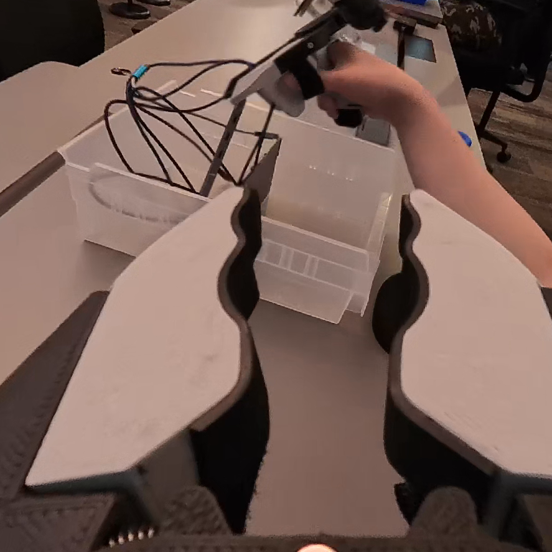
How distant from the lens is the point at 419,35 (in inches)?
60.52

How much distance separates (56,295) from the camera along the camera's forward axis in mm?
461

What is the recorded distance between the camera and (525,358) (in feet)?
0.25

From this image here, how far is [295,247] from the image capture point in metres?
0.42

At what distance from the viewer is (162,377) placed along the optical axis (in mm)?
80

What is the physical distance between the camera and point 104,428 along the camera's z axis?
74 mm

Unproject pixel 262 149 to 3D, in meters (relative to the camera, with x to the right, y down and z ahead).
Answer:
(-0.011, -0.158, 0.602)

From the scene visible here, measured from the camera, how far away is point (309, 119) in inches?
33.49

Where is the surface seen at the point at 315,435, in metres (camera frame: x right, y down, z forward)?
(0.035, 0.118, 0.397)

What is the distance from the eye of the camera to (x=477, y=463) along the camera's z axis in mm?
64

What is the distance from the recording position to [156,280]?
9.8cm

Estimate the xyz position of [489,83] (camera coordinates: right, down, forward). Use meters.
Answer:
(0.907, -0.821, 1.940)
